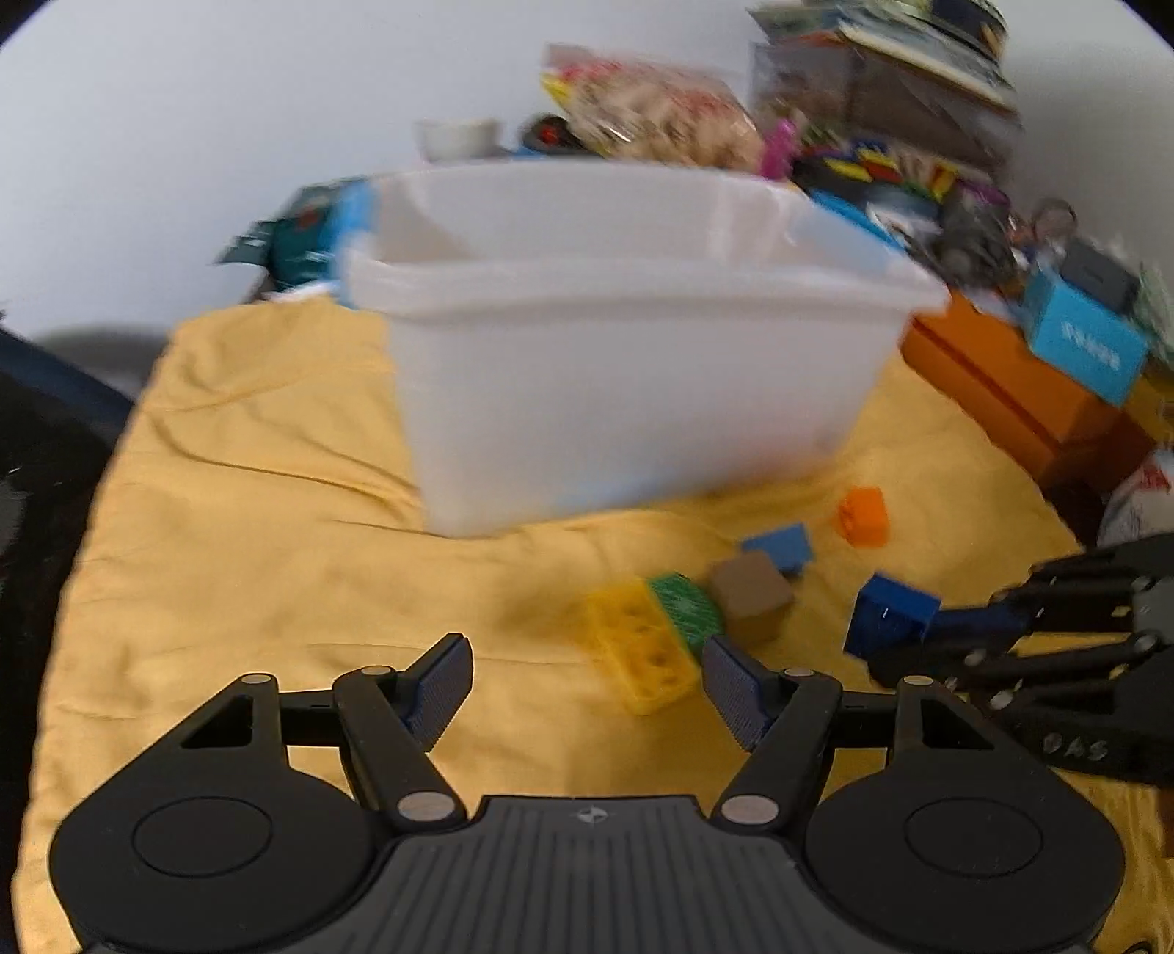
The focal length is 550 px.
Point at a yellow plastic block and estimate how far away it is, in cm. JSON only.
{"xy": [646, 654], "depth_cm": 20.3}
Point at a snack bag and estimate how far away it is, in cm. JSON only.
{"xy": [625, 107], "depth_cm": 48.8}
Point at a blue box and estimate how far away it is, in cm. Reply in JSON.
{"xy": [890, 614], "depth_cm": 18.1}
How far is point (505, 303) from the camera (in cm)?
15.8
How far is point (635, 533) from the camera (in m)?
0.270
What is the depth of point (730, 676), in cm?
11.8
